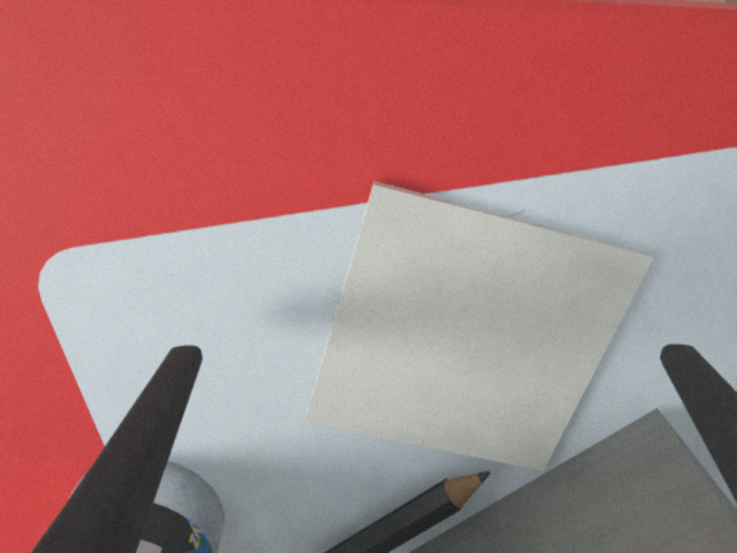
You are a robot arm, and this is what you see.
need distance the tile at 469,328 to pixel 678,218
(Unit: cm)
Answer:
5.3 cm.
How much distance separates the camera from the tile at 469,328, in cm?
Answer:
15.6 cm.
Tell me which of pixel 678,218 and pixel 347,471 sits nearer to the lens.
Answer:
Pixel 678,218.
